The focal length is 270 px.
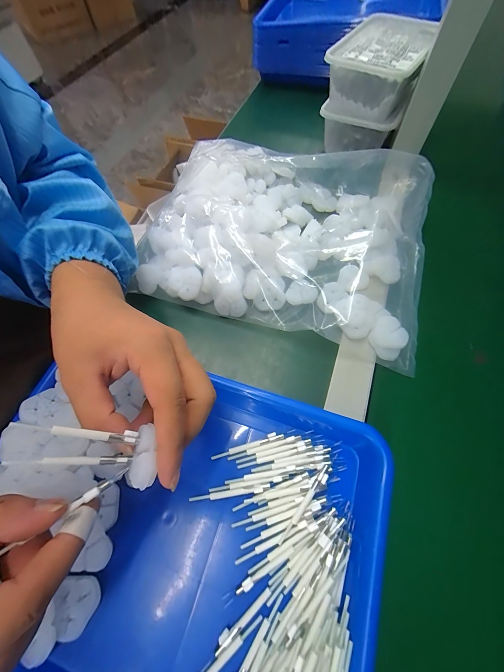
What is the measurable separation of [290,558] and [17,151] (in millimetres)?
400

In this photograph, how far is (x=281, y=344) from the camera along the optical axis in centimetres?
30.2

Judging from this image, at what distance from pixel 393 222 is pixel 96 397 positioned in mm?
390

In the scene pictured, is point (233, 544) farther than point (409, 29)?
No

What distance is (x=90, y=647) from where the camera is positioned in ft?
0.652

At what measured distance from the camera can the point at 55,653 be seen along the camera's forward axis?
19.4cm

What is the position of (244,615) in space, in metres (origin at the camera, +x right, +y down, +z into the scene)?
(-0.005, 0.207, 0.197)

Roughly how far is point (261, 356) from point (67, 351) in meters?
0.187

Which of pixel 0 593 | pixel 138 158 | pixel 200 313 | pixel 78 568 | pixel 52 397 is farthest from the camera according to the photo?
pixel 138 158

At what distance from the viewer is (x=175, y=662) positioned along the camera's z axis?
0.189m

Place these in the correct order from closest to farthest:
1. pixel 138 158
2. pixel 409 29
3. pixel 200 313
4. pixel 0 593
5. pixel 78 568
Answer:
pixel 0 593 < pixel 78 568 < pixel 200 313 < pixel 409 29 < pixel 138 158

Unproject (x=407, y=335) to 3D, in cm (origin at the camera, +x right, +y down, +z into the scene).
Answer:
(16.5, 0.0, 28.6)

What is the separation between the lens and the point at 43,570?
0.128 m

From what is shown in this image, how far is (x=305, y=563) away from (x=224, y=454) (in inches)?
4.05

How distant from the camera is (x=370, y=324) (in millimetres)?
294

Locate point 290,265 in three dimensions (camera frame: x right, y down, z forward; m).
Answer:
(0.043, -0.079, 0.304)

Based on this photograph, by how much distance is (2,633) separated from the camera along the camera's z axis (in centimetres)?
11.1

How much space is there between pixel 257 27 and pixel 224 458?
2.321ft

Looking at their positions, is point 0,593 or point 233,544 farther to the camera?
point 233,544

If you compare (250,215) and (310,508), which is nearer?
(310,508)

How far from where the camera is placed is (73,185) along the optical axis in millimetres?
249

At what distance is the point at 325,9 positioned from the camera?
0.524 metres

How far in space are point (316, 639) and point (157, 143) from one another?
6.510 ft
